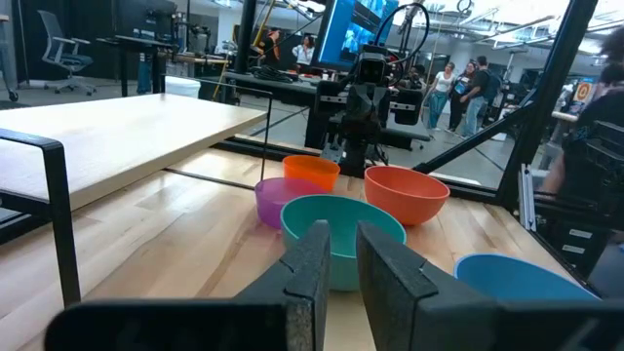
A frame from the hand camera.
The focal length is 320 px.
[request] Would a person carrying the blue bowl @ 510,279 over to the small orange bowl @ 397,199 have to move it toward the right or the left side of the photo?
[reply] Left.
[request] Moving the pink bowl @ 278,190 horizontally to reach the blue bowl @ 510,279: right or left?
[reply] Right.
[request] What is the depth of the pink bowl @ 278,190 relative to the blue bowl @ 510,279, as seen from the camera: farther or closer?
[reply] Farther.
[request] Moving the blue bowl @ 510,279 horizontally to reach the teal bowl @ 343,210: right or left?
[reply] Left.
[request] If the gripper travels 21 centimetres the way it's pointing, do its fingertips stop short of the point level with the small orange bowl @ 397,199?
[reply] Yes.
